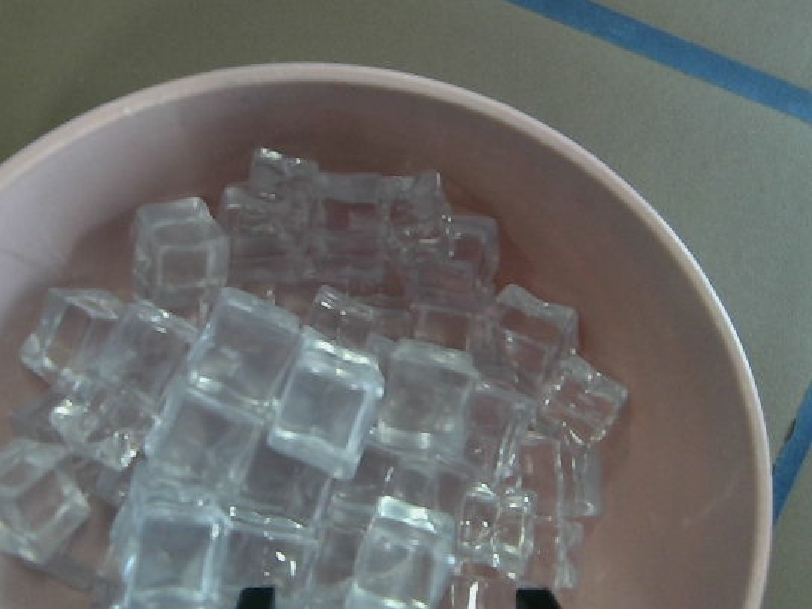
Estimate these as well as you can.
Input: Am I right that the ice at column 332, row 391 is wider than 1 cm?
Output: yes
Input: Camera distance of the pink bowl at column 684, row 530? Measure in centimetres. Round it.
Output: Maybe 17 cm.
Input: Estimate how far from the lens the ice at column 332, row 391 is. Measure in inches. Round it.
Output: I'd estimate 7 in.
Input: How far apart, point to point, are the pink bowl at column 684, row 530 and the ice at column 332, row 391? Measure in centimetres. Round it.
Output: Straight line: 9 cm.
